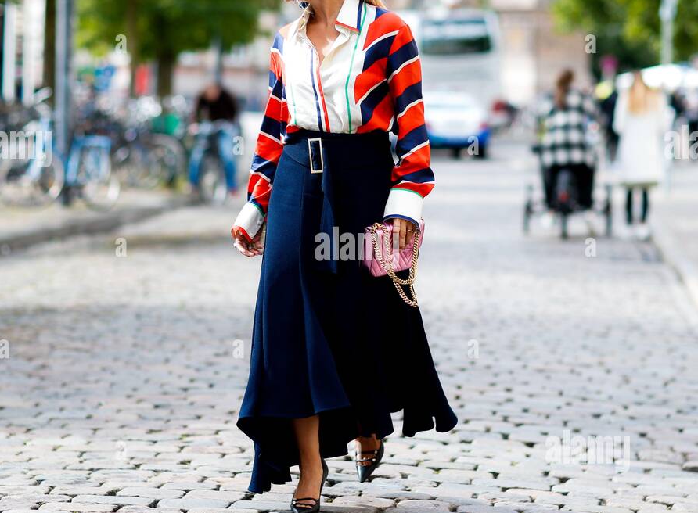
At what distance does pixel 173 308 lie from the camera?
38.1ft

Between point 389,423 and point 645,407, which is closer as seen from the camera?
point 389,423

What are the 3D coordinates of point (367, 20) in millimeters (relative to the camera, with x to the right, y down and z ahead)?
(61, -786, 5366)

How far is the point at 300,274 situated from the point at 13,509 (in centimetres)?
132

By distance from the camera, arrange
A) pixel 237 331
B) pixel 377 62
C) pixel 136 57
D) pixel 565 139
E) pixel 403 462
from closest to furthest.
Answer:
pixel 377 62 → pixel 403 462 → pixel 237 331 → pixel 565 139 → pixel 136 57

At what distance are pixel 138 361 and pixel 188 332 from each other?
4.13 feet

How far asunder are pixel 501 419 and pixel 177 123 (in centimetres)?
2141

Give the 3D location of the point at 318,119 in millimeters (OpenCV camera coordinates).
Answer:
(-103, -457, 5353)

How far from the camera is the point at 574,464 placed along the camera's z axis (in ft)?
22.0

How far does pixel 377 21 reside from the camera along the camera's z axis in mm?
5354

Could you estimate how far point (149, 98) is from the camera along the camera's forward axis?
31.1m

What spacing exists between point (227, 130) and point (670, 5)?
6815mm

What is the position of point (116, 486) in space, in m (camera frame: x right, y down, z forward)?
(-0.87, 0.86, 6.00)

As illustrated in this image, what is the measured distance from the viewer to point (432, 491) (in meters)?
6.09

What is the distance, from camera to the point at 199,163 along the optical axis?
2351cm

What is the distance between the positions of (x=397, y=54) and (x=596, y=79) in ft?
152

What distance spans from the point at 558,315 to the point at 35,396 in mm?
4767

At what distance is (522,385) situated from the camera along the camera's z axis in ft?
28.5

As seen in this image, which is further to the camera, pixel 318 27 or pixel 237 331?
pixel 237 331

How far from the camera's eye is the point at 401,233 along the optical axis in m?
5.33

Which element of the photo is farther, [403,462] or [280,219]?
[403,462]

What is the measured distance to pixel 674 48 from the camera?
46974 mm

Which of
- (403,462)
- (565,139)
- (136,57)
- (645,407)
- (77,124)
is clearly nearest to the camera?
(403,462)
